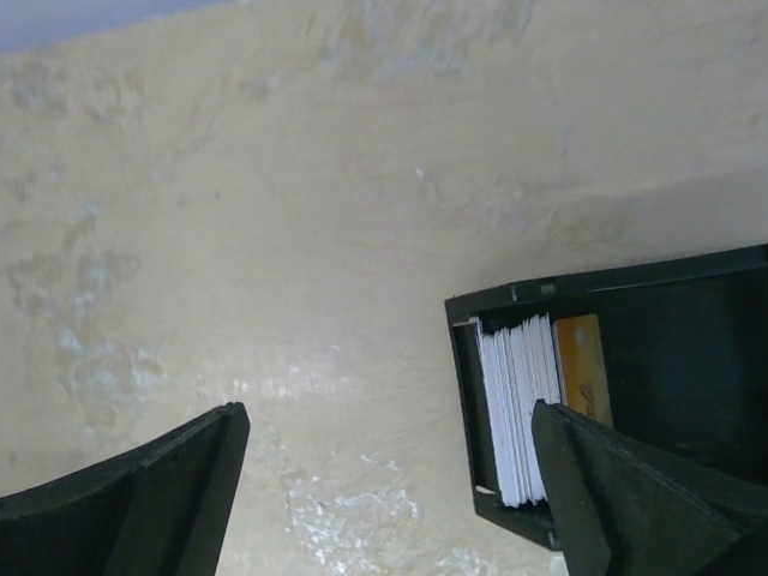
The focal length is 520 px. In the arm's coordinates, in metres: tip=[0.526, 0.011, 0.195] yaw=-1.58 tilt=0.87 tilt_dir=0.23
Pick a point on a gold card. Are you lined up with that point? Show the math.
Gold card: at (581, 370)
Going straight down, the gripper lands at: (462, 349)
Offset right in the picture ≈ 0.062 m
Offset up in the picture ≈ -0.009 m
Picture right, in the arm's axes = (cos(yaw), sin(yaw)) = (cos(-1.58), sin(-1.58)) = (-0.009, -1.000)
Picture up, in the arm's axes = (-sin(yaw), cos(yaw)) = (1.000, -0.009)
Move = offset right × picture right + offset up × picture up = 0.062 × (-0.009, -1.000) + (-0.009) × (1.000, -0.009) = (-0.010, -0.062) m
Goal = tip + move = (0.526, 0.011) + (-0.010, -0.062) = (0.516, -0.051) m
Length of the move = √((-0.010)² + (-0.062)²) = 0.063 m
Lined up (within 0.02 m)? 0.063 ≥ 0.02, so no
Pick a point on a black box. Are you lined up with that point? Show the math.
Black box: at (659, 270)
Going straight down, the gripper lands at: (462, 349)
Offset right in the picture ≈ 0.092 m
Offset up in the picture ≈ 0.039 m
Picture right, in the arm's axes = (cos(yaw), sin(yaw)) = (cos(-1.58), sin(-1.58)) = (-0.009, -1.000)
Picture up, in the arm's axes = (-sin(yaw), cos(yaw)) = (1.000, -0.009)
Move = offset right × picture right + offset up × picture up = 0.092 × (-0.009, -1.000) + 0.039 × (1.000, -0.009) = (0.038, -0.092) m
Goal = tip + move = (0.526, 0.011) + (0.038, -0.092) = (0.564, -0.081) m
Length of the move = √(0.038² + (-0.092)²) = 0.100 m
Lined up (within 0.02 m)? 0.100 ≥ 0.02, so no
